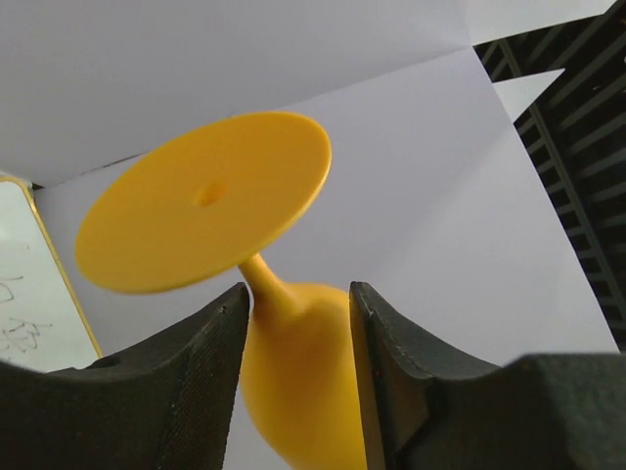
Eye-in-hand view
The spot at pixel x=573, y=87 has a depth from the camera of 229 cm.
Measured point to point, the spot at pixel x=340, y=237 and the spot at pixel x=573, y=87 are 236 cm apart.
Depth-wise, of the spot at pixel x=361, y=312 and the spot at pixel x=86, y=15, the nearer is the spot at pixel x=361, y=312.
